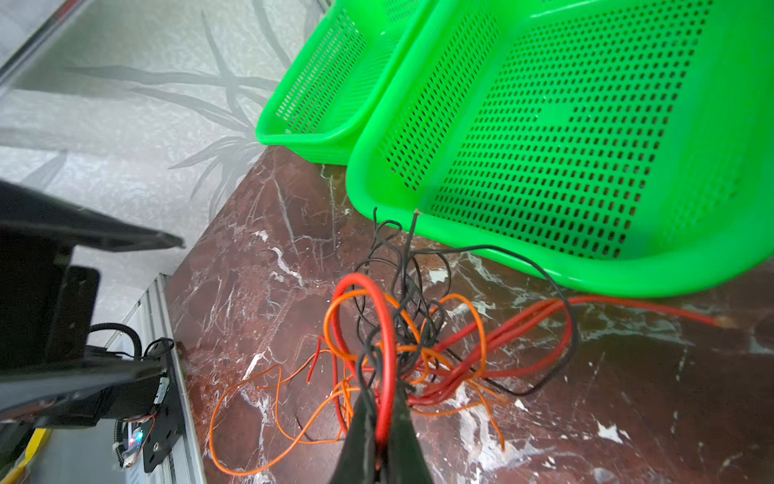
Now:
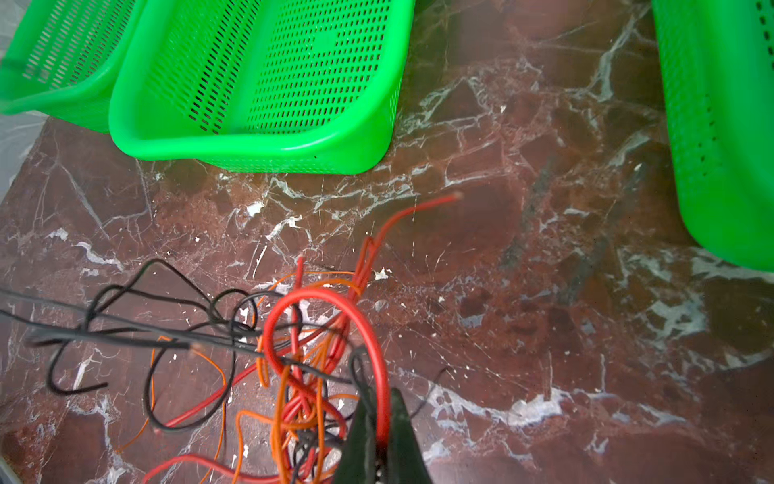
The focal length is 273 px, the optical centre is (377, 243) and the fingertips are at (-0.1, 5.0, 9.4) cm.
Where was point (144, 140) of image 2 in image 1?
[374, 201]
